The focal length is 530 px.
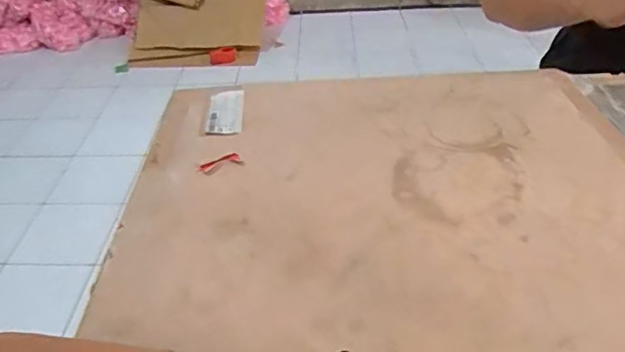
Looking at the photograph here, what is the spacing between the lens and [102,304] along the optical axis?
375 millimetres

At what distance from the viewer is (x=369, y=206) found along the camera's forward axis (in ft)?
1.473

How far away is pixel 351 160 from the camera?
501 mm

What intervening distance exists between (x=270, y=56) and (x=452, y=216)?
2.504 m

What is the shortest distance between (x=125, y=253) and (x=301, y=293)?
15.2 cm

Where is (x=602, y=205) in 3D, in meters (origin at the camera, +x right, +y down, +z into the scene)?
(0.229, 0.023, 0.443)

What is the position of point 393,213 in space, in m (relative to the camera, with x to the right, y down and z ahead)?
(0.066, 0.030, 0.441)

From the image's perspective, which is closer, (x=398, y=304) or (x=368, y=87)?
(x=398, y=304)

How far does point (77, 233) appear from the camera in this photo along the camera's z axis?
181.3 cm

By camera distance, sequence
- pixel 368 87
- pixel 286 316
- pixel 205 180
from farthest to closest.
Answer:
pixel 368 87 > pixel 205 180 > pixel 286 316

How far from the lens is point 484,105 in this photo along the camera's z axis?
0.578 metres

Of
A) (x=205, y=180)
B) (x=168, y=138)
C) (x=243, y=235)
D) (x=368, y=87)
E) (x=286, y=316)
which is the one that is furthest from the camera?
(x=368, y=87)

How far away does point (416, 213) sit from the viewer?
0.442m

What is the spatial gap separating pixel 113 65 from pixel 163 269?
261.2cm

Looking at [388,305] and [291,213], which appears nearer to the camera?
[388,305]

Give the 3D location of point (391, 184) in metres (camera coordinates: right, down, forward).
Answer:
(0.069, 0.007, 0.476)

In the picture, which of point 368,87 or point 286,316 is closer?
point 286,316

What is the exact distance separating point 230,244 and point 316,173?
0.377ft

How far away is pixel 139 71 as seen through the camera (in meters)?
2.711

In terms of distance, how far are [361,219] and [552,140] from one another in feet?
0.712

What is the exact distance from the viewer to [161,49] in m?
2.790

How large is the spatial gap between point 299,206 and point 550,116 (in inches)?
11.11

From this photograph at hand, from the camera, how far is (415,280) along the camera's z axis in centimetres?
38.7
